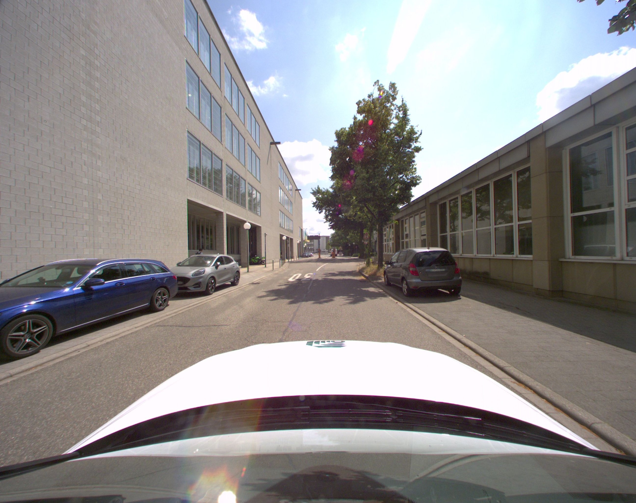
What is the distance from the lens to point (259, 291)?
9587 mm

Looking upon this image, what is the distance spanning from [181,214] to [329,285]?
950 centimetres

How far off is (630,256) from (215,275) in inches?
480

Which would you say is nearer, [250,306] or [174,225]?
[250,306]

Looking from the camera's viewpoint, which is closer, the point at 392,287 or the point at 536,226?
the point at 536,226

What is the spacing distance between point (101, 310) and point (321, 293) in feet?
19.4

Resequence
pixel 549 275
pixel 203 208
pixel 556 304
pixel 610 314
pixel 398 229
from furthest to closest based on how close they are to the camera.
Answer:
pixel 398 229, pixel 203 208, pixel 549 275, pixel 556 304, pixel 610 314

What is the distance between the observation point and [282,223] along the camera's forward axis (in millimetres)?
44203

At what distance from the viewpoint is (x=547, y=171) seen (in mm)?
6772

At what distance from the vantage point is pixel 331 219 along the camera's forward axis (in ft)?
159

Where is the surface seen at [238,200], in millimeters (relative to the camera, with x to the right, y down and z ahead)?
(-8004, -4638, 22733)

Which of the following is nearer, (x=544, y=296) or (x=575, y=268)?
(x=575, y=268)

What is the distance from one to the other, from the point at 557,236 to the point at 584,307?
2.18 m

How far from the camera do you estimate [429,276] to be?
23.2 ft

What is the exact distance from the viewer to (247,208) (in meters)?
24.6

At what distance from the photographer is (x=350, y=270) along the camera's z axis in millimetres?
19163

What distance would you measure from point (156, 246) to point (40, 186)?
4917 millimetres

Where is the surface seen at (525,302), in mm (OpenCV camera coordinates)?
(5344, 1370, 6254)

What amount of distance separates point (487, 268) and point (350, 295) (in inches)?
241

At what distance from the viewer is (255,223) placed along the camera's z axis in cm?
2746

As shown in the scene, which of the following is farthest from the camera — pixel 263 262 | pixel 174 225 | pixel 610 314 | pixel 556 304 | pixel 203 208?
pixel 263 262

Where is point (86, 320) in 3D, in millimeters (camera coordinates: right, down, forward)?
(-4517, 1334, 4555)

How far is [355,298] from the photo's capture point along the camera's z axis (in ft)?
25.8
